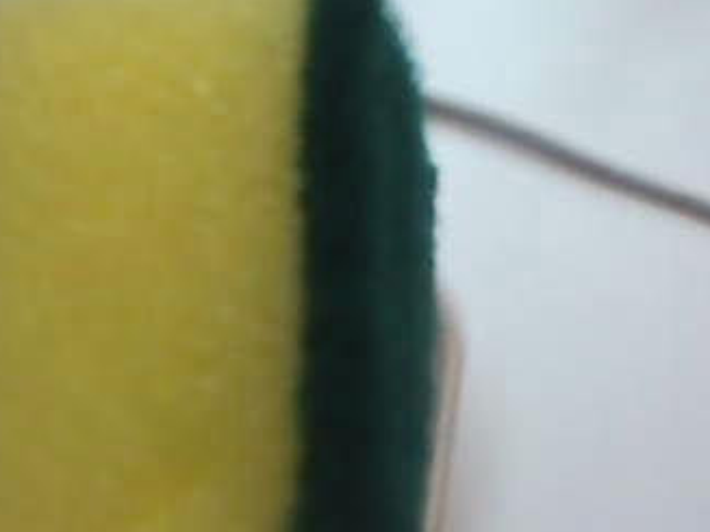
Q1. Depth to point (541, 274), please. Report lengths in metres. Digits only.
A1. 0.354

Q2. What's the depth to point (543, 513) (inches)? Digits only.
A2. 12.0

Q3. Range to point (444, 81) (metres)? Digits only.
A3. 0.400

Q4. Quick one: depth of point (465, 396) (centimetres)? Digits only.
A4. 32.1

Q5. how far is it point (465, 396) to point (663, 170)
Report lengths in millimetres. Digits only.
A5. 141

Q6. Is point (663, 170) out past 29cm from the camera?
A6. yes

